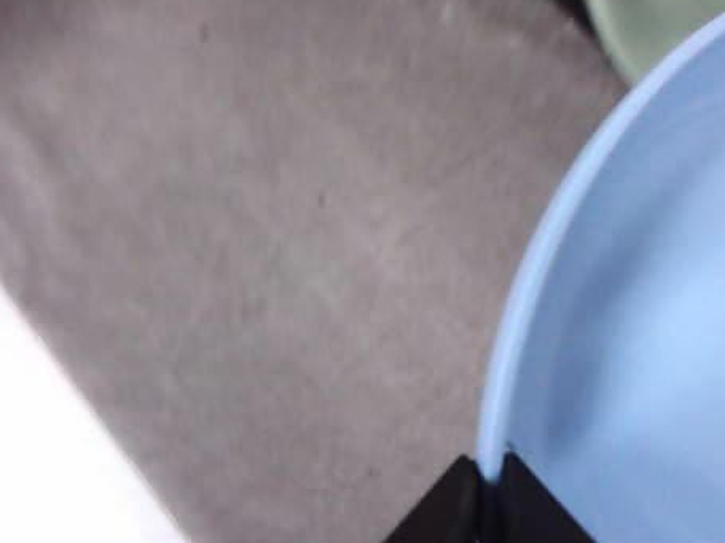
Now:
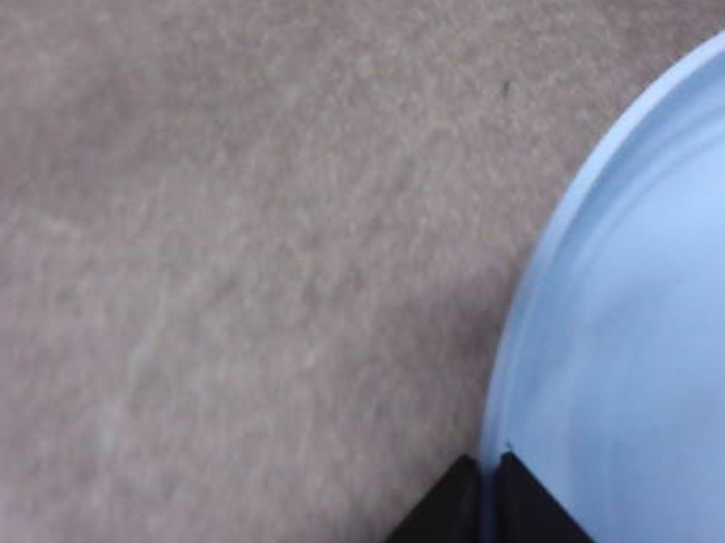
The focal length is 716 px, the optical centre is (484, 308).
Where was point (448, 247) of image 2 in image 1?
[302, 277]
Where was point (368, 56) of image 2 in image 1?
[252, 202]
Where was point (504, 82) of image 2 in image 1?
[317, 195]
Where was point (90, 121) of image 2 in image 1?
[140, 261]
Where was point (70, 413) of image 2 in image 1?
[150, 382]
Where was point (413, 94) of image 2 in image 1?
[275, 213]
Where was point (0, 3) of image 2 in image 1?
[99, 223]
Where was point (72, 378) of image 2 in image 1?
[148, 367]
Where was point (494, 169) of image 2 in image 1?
[319, 236]
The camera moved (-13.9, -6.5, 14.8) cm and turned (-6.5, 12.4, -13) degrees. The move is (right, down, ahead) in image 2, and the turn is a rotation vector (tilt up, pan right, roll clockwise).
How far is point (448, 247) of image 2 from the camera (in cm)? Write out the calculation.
In image 1: (302, 277)
Lens distortion: small
Without the rotation = (302, 277) rotated by (6.5, -12.4, 13) degrees = (144, 126)
Parallax in x = 144 − 448 = -304 px
Pixels from centre = 144 − 484 = -340 px
Depth = (focal length × move right − pixels from centre × move ahead) ÷ parallax = (716 × (-13.9) − (-340) × 14.8) ÷ (-304) = (-9952.4 − (-5032)) ÷ (-304) = -4920.4 ÷ (-304) = 16.2 cm
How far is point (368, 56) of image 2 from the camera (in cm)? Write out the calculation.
In image 1: (252, 202)
Lens distortion: small
Without the rotation = (252, 202) rotated by (6.5, -12.4, 13) degrees = (101, 27)
Parallax in x = 101 − 368 = -267 px
Pixels from centre = 101 − 484 = -383 px
Depth = (focal length × move right − pixels from centre × move ahead) ÷ parallax = (716 × (-13.9) − (-383) × 14.8) ÷ (-267) = (-9952.4 − (-5668.4)) ÷ (-267) = -4284 ÷ (-267) = 16.0 cm
